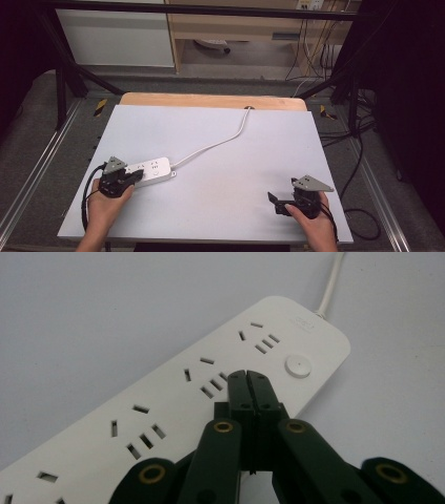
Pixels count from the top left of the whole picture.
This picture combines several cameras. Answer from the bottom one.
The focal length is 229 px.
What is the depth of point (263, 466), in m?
0.078
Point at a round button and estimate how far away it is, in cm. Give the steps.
Pixel: (296, 366)
Edges: (286, 366), (311, 366)
Size in the image = 311 - 286 = 25 px
Physical size ≈ 1.4 cm
Depth = focal length × physical size / size in the image = 229 × 1.4 / 25 = 12.8 cm
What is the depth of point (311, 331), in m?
0.143
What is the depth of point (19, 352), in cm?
15.4
